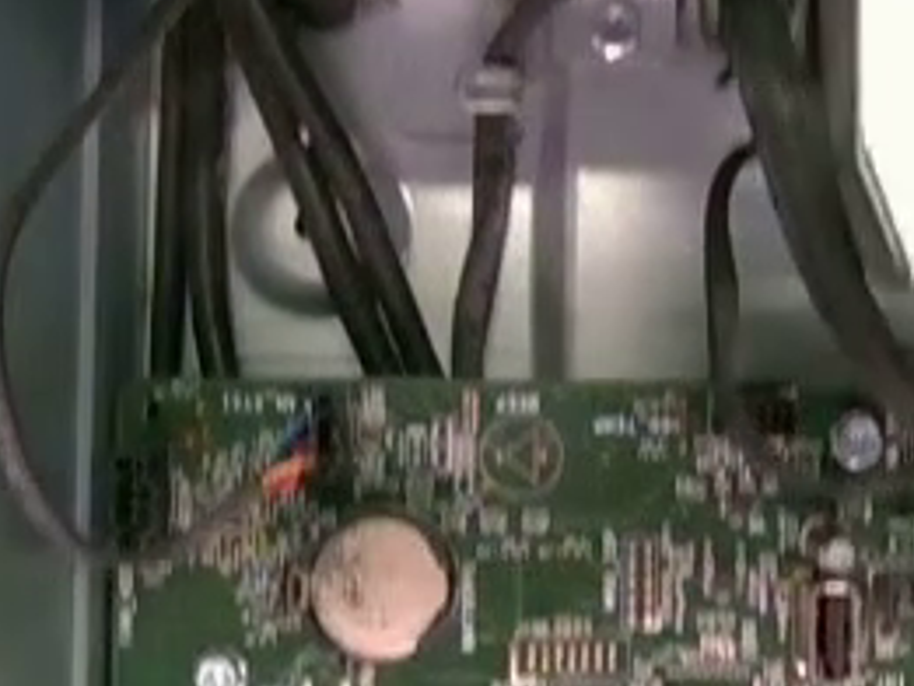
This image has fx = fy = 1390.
**Need depth of the round coin battery seen at 386,586 from the camera. Report lengths in inches. Leave out the unit.**
7.9

**Grasp planning: width of the round coin battery seen at 386,586? Report lengths in inches. Leave out the unit.**
0.8

